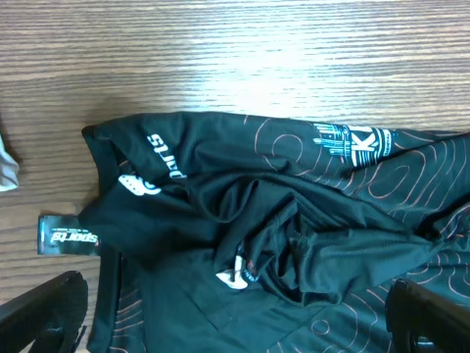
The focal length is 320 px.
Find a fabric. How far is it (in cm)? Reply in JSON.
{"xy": [350, 207], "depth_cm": 24.8}
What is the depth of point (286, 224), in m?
0.239
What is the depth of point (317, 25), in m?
0.237
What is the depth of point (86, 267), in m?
0.245
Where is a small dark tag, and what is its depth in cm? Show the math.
Pixel: (65, 239)
Edge pixels: (38, 234), (96, 236)
Span in pixels = sqrt((96 - 38)^2 + (236 - 234)^2) = 58 px
Actual span: about 4.1 cm
Depth = focal length * actual span / span in pixels = 320 * 4.1 / 58 = 22.6 cm
